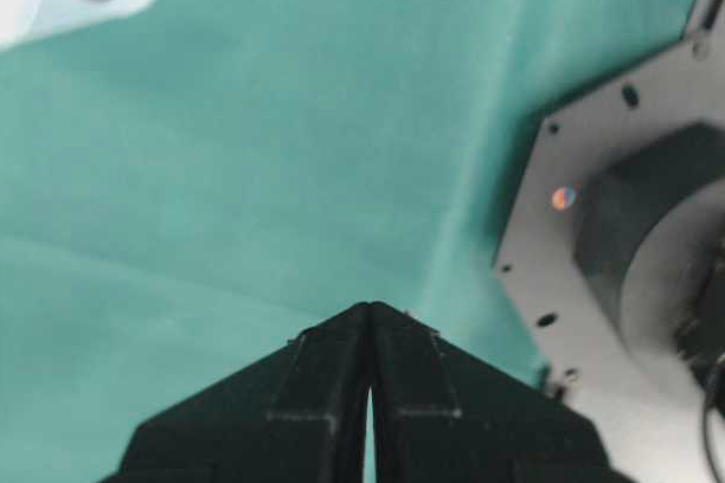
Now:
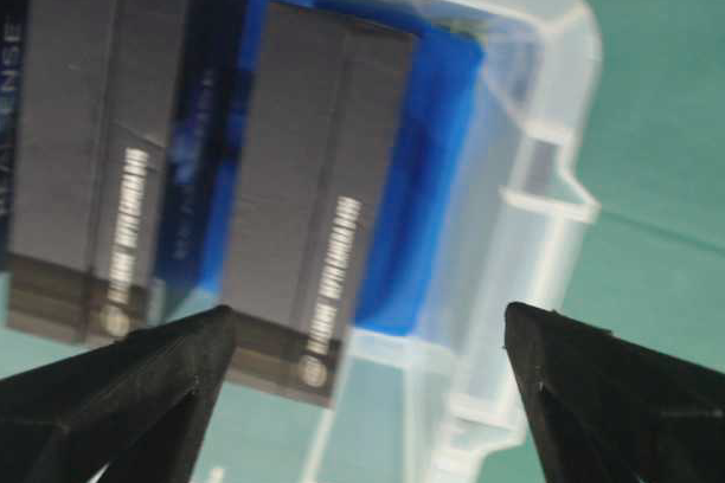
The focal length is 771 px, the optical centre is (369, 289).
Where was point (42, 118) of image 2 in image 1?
out of view
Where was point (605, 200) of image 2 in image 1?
out of view
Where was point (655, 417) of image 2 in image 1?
on the gripper
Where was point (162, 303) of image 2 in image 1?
out of view
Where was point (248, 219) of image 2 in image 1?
out of view
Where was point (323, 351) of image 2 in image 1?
out of view
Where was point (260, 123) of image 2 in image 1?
out of view
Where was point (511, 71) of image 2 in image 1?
out of view
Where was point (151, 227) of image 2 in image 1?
out of view
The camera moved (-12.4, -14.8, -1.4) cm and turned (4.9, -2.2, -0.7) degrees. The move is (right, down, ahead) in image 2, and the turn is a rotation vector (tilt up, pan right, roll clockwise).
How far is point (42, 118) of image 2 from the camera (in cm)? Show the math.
Match in image 1: out of view, so can't triangulate
Depth by eye ~ 27.4 cm
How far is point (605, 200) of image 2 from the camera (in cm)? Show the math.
Match in image 1: out of view, so can't triangulate
Depth by eye ~ 36.5 cm
